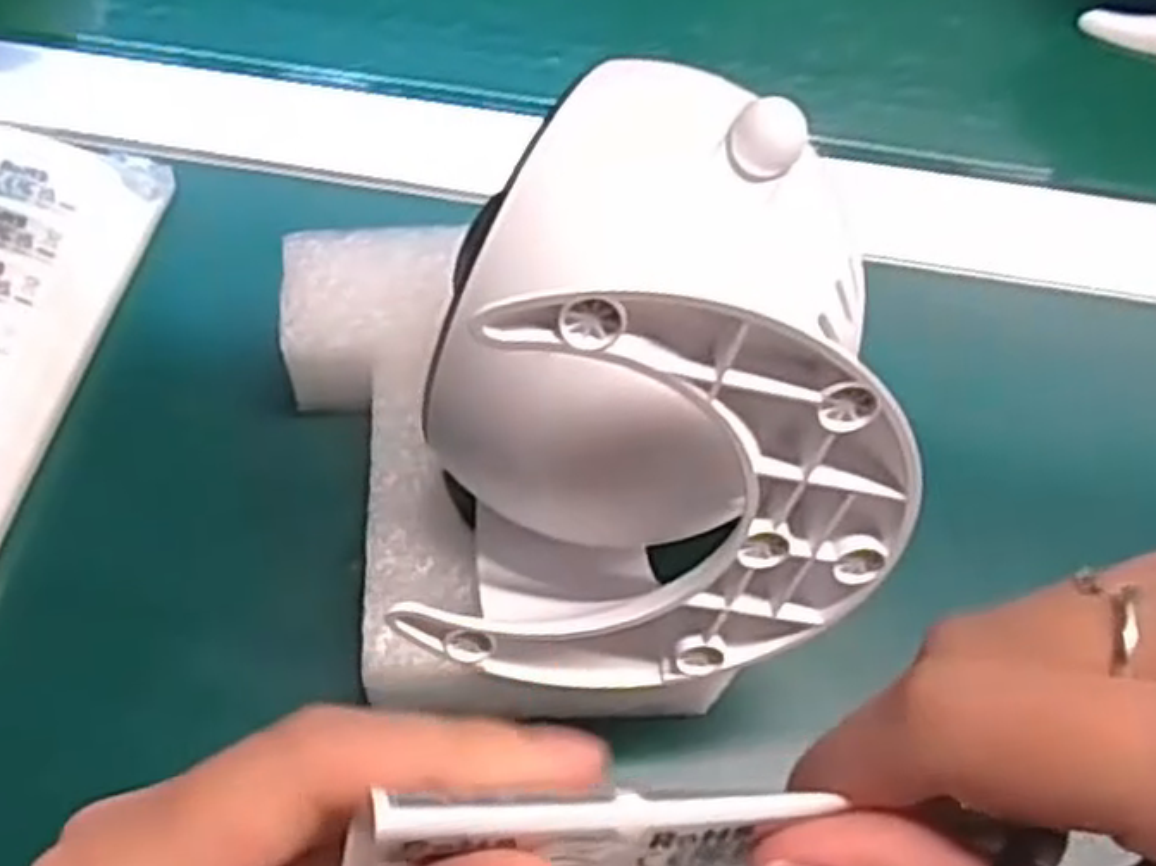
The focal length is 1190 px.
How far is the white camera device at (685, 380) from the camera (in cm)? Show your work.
Endpoints: (651, 59), (651, 696)
Physical size: about 14.9 cm
Size in the image = 696 - 59 = 637 px
Depth = focal length * physical size / size in the image = 1190 * 14.9 / 637 = 27.8 cm
